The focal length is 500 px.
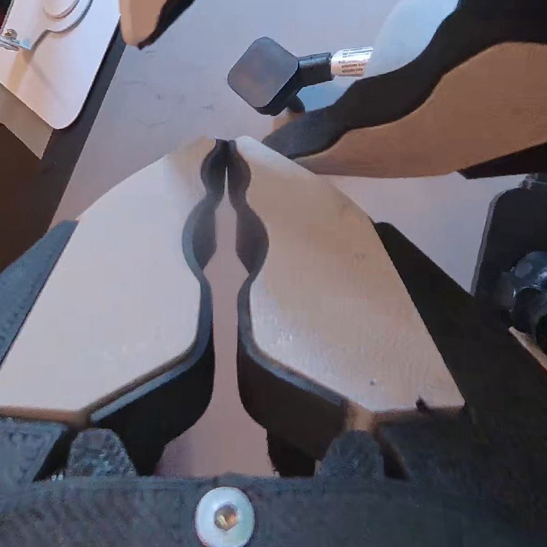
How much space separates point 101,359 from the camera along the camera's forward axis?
7.1 centimetres

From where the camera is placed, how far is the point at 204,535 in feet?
0.183

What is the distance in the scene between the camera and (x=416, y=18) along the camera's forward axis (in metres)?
0.126

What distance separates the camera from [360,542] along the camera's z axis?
0.055 m

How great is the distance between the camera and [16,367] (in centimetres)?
6.9

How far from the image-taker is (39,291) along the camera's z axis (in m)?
0.079

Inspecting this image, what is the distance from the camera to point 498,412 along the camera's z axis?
0.235ft

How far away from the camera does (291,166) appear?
0.363 ft

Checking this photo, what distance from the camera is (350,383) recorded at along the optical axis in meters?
0.073
